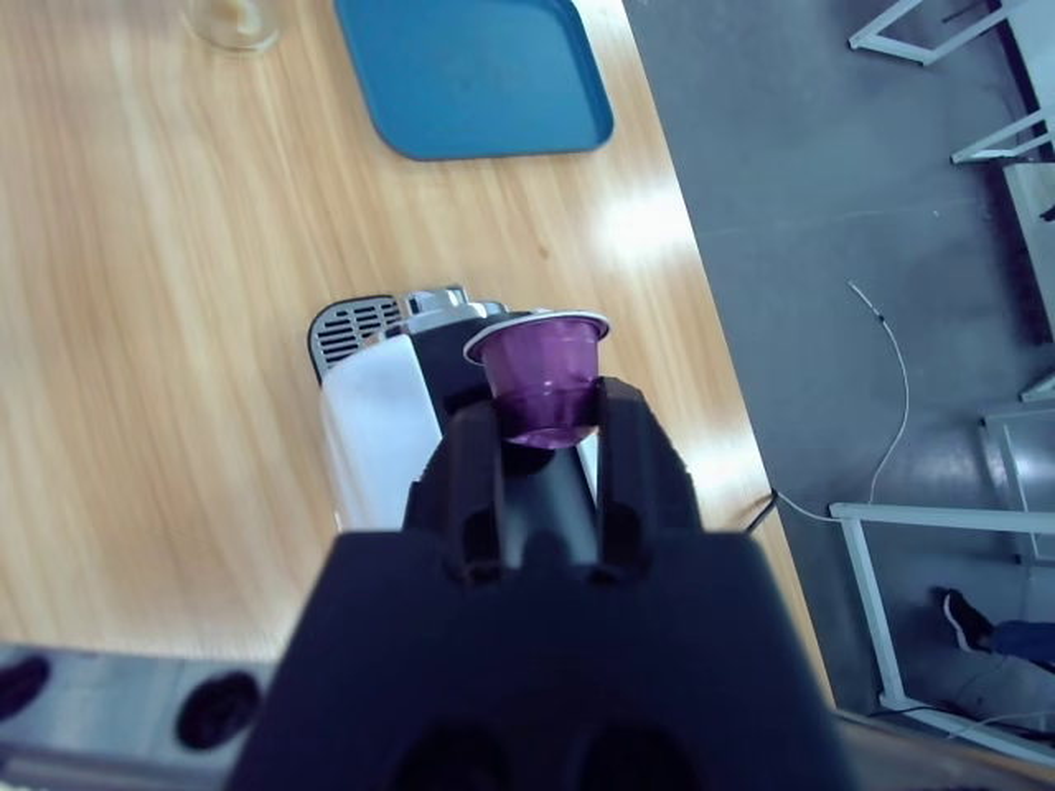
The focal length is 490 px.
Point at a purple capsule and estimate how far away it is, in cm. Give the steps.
Position in the image: (536, 371)
Endpoints: (535, 313), (535, 447)
Apparent size = 447 − 313 = 134 px
Physical size ≈ 3.2 cm
Depth = focal length × physical size ÷ apparent size = 490 × 3.2 ÷ 134 = 11.7 cm
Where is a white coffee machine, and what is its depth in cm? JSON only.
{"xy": [381, 429], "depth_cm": 17.3}
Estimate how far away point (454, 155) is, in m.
0.412
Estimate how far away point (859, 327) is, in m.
1.929
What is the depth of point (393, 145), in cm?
39.0
